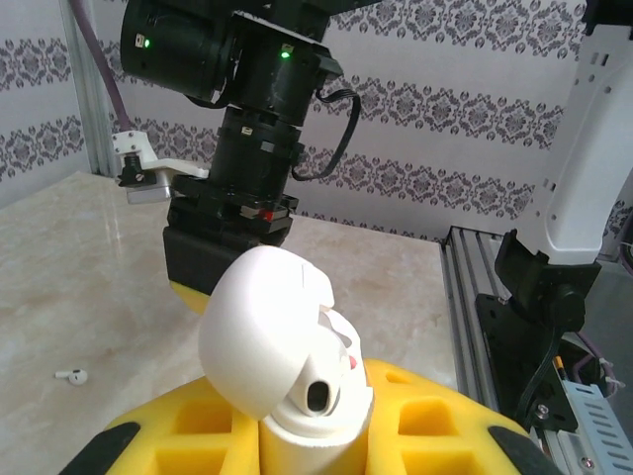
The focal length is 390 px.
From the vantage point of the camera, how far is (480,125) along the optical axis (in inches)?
25.11

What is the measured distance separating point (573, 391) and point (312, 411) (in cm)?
47.7

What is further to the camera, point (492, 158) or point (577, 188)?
point (492, 158)

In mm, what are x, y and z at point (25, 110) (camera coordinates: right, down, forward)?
(-475, -217, 641)

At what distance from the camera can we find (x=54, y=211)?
2.064 feet

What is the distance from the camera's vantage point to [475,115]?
0.63 meters

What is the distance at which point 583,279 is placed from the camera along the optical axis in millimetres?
363

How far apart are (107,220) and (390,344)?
478 mm

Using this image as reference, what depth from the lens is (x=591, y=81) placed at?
30.3 cm

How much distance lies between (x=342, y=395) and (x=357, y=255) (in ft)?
1.81

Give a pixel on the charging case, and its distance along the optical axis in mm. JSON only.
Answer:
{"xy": [272, 341], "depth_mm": 59}

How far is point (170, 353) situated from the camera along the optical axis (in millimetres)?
406

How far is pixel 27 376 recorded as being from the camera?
36.4 centimetres

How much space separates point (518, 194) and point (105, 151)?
81.0 centimetres

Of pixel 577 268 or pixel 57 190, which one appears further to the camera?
pixel 57 190

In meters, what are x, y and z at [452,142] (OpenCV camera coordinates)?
(0.243, -0.166, 0.660)

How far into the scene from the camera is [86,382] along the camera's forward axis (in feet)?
1.20

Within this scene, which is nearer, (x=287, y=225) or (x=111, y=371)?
(x=287, y=225)
